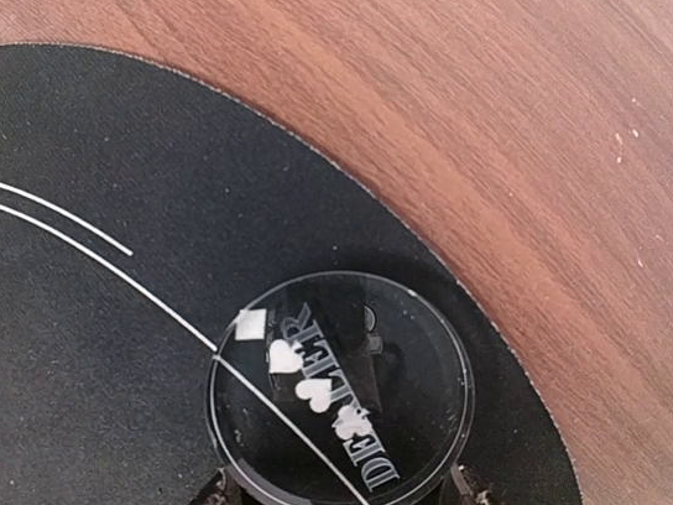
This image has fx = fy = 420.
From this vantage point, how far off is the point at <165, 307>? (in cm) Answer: 9 cm
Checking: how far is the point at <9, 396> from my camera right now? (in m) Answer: 0.09 m
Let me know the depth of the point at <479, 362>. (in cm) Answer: 10 cm
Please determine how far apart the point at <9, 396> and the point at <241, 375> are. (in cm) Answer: 7 cm
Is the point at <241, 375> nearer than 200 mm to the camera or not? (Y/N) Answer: Y
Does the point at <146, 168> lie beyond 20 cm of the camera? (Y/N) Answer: N
